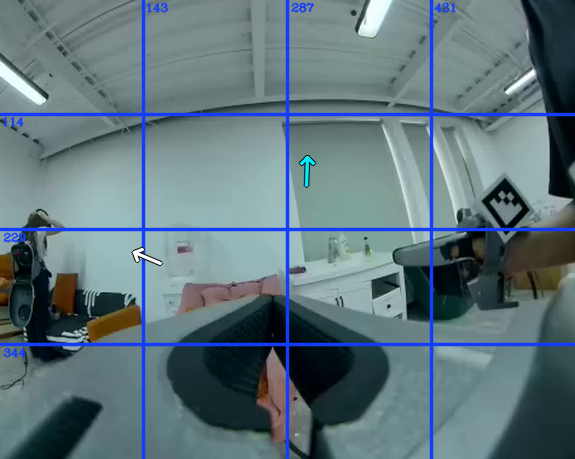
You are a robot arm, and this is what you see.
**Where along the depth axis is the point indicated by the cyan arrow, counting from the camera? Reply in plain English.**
Roughly 2.12 m from the viewpoint.

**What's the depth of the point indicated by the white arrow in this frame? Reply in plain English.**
1.63 m, roughly.

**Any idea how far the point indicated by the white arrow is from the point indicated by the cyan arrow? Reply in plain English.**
They're about 2.31 m apart.

